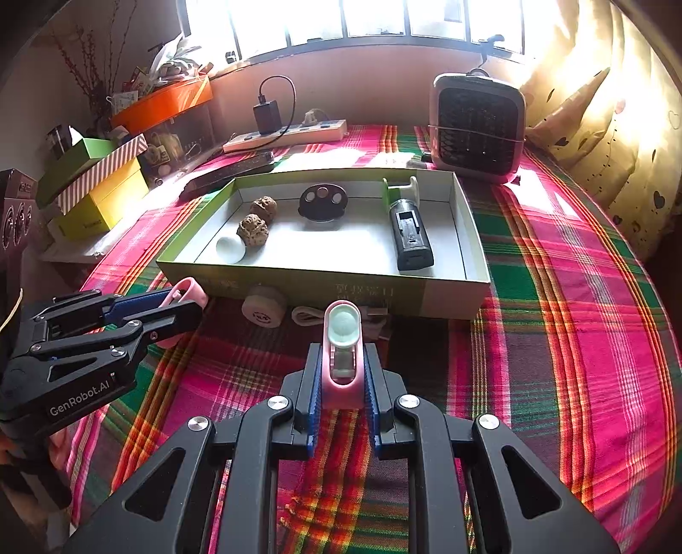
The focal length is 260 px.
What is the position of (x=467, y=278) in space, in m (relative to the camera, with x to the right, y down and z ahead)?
(0.091, -0.005, 0.170)

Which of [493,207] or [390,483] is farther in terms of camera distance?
[493,207]

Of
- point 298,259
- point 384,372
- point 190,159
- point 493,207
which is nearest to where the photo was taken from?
point 384,372

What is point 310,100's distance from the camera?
504mm

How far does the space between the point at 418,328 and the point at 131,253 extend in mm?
356

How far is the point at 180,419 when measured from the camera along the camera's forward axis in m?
0.127

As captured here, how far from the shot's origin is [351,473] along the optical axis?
10.3cm

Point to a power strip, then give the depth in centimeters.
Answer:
[289,137], 42.7 centimeters

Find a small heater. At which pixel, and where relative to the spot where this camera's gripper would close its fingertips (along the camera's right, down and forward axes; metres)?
[478, 128], offset (0.153, -0.211, 0.094)

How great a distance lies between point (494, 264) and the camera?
18.1 centimetres

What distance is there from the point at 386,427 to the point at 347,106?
0.625 metres

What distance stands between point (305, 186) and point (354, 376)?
8.49 inches

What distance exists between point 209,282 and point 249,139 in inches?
16.12

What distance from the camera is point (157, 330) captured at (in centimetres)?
11.3

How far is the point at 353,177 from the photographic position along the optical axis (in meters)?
0.245

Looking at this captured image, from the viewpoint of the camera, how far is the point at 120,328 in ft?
0.310

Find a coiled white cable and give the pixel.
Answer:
[306, 318]

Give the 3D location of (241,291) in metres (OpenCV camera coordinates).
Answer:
(-0.067, 0.004, 0.173)

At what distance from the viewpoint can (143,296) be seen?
0.441 feet

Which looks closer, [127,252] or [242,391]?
[242,391]
